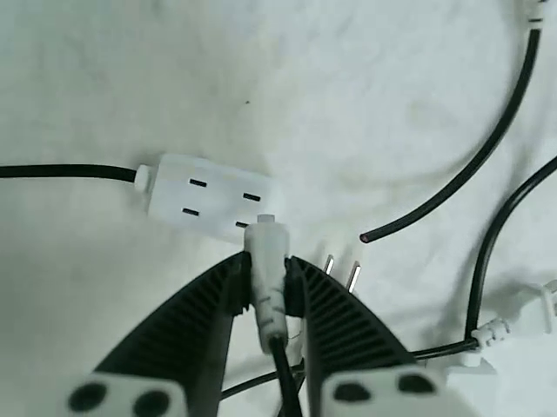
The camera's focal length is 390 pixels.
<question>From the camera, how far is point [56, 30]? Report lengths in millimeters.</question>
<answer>Point [56, 30] has a depth from the camera of 164 millimeters.</answer>
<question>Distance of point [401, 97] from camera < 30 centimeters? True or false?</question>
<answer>True</answer>
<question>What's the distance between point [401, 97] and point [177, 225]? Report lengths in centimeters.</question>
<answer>The distance from point [401, 97] to point [177, 225] is 11.6 centimeters.</answer>
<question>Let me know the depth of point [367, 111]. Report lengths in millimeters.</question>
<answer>From the viewpoint of this photo, point [367, 111] is 174 millimeters away.</answer>
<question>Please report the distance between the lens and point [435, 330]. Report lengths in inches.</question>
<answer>The depth of point [435, 330] is 7.7 inches.</answer>
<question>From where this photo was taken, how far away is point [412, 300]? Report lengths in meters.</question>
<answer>Point [412, 300] is at a depth of 0.193 meters.</answer>
